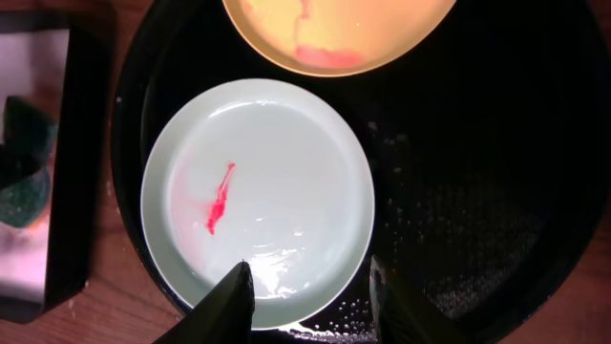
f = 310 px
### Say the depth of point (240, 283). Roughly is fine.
about 78 mm

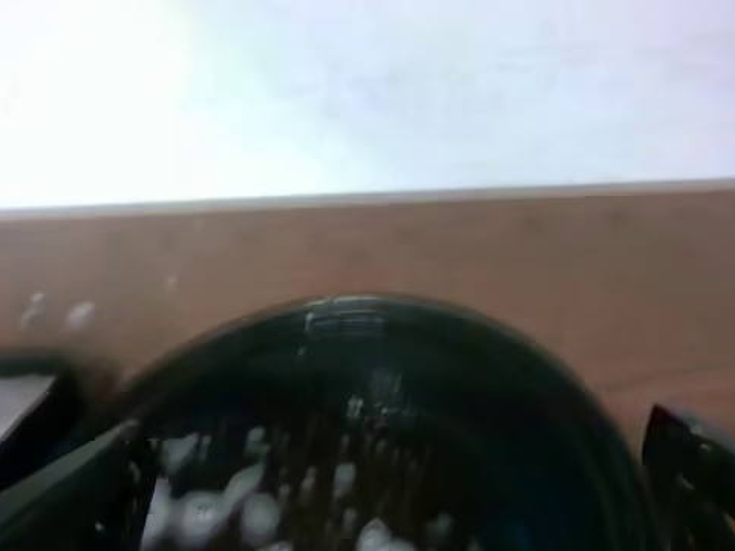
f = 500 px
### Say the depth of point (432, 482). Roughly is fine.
about 281 mm

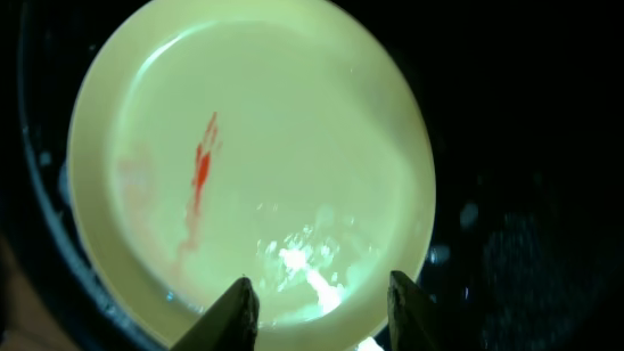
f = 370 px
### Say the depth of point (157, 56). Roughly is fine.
about 179 mm

